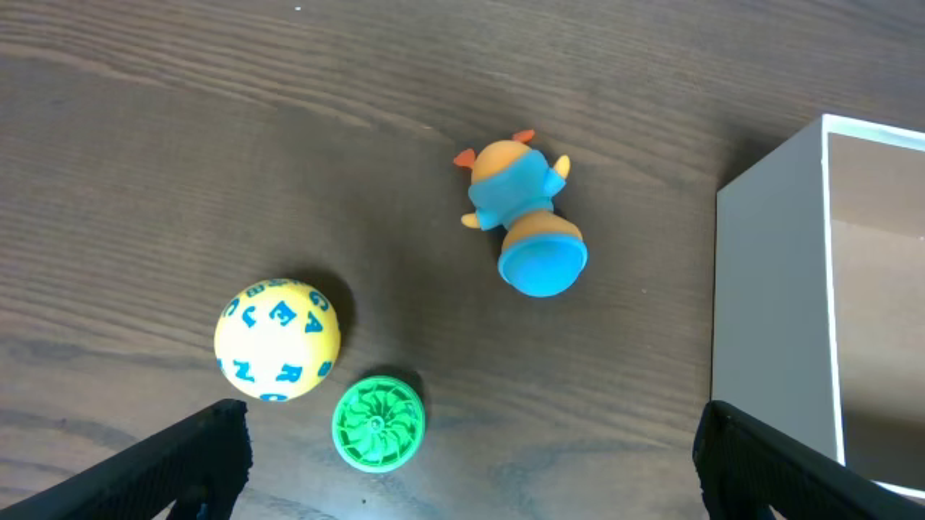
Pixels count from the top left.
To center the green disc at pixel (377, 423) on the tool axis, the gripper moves 4.8 cm left and 12.3 cm down.
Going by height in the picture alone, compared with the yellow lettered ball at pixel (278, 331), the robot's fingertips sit lower.
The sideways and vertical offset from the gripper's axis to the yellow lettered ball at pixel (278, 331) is 9.4 cm left and 6.3 cm down.
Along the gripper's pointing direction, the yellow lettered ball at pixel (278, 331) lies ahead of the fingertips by 12.5 cm.
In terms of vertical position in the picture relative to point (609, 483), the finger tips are further up.
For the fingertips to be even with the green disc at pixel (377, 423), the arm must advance 12.2 cm.
